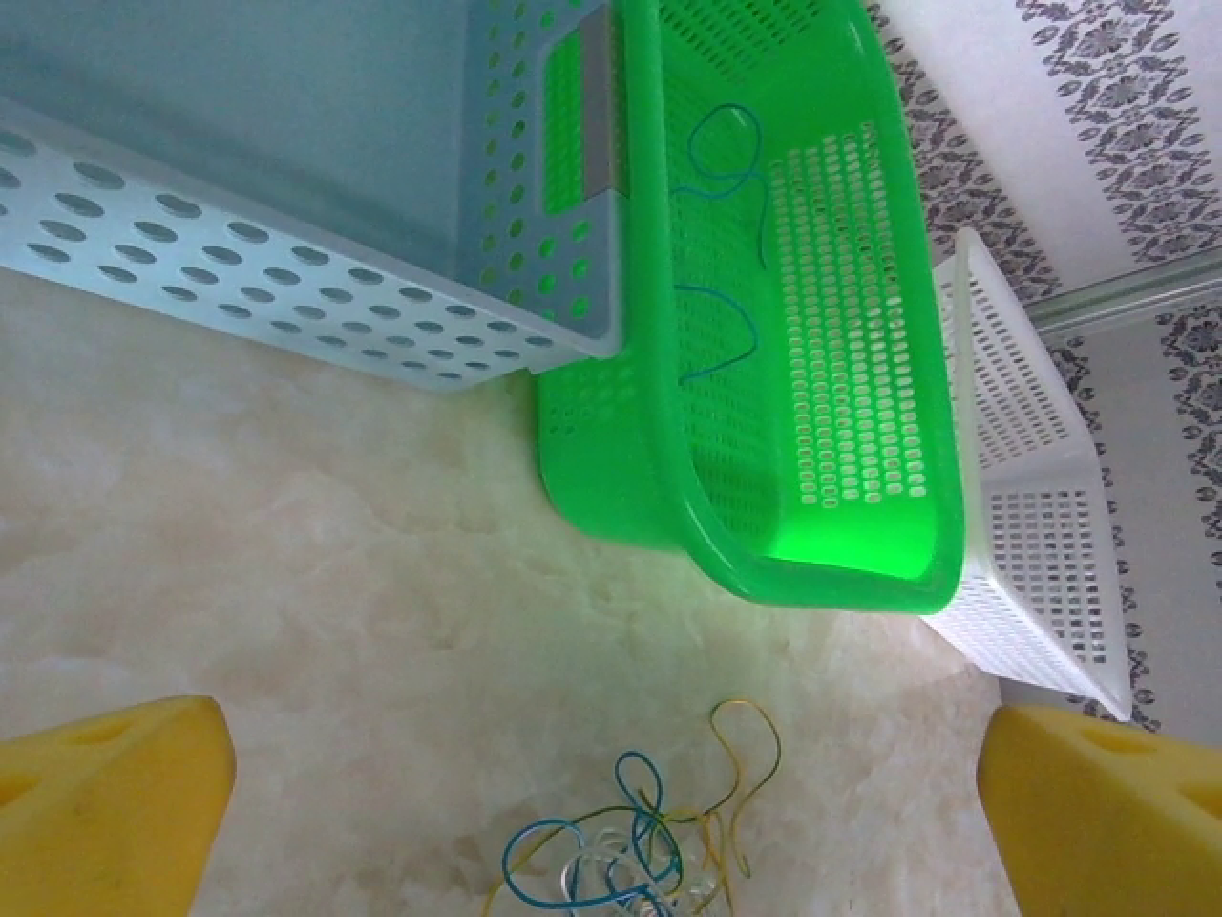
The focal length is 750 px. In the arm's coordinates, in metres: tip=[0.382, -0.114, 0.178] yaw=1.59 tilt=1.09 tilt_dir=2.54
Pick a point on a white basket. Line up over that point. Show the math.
White basket: at (1033, 616)
Spot straight below the gripper: (143, 732)
Offset right in the image: about 0.425 m
Offset up in the image: about 0.069 m
Image right, in the arm's axes = (cos(yaw), sin(yaw)) = (cos(1.59), sin(1.59)) = (-0.019, 1.000)
Image up, in the arm's axes = (-sin(yaw), cos(yaw)) = (-1.000, -0.019)
Move = offset right * image right + offset up * image up = 0.425 * (-0.019, 1.000) + 0.069 * (-1.000, -0.019) = (-0.077, 0.424) m
New position = tip + move = (0.382, -0.114) + (-0.077, 0.424) = (0.305, 0.310) m
Length of the move = sqrt((-0.077)^2 + 0.424^2) = 0.431 m
Lined up to begin with (within 0.02 m)? 0.431 >= 0.02, so no
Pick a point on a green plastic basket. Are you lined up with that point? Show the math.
Green plastic basket: at (795, 467)
Spot straight below the gripper: (143, 732)
Offset right in the image: about 0.320 m
Offset up in the image: about 0.155 m
Image right, in the arm's axes = (cos(yaw), sin(yaw)) = (cos(1.59), sin(1.59)) = (-0.019, 1.000)
Image up, in the arm's axes = (-sin(yaw), cos(yaw)) = (-1.000, -0.019)
Move = offset right * image right + offset up * image up = 0.320 * (-0.019, 1.000) + 0.155 * (-1.000, -0.019) = (-0.161, 0.317) m
New position = tip + move = (0.382, -0.114) + (-0.161, 0.317) = (0.221, 0.203) m
Length of the move = sqrt((-0.161)^2 + 0.317^2) = 0.356 m
Lined up (within 0.02 m)? 0.356 >= 0.02, so no
